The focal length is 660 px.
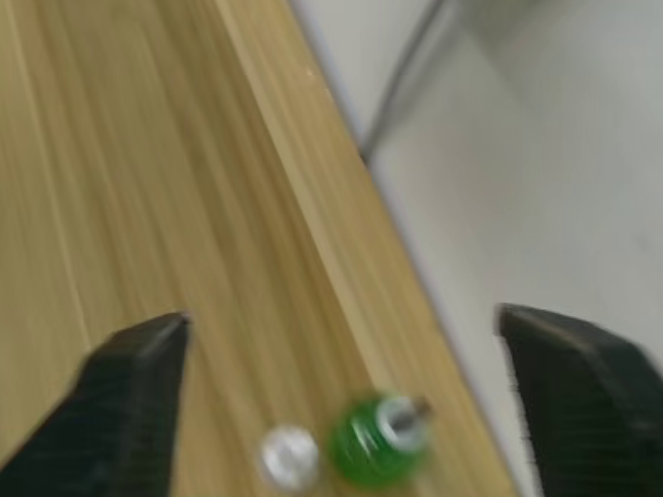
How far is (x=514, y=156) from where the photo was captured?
12.89 inches

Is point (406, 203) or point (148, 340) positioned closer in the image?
point (148, 340)

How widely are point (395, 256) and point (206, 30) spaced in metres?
0.21

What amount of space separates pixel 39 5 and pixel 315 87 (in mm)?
193

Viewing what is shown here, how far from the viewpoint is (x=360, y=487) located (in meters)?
0.32

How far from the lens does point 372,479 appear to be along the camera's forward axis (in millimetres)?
314

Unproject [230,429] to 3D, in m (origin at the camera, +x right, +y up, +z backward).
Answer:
(-0.051, -0.091, -0.324)

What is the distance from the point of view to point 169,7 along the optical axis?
45.6 cm

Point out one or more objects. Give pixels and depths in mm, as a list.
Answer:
- bottle (377, 440): 303 mm

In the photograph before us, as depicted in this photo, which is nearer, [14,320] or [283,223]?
[14,320]

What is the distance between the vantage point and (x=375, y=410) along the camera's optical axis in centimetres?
30.9

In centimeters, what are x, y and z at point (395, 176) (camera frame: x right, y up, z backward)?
(4.2, 4.6, -43.1)

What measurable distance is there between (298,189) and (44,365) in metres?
0.18

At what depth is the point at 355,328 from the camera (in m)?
0.37

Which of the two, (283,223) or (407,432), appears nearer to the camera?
(407,432)

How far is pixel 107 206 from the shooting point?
0.36m

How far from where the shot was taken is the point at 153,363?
0.262 ft

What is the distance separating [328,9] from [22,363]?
0.32m
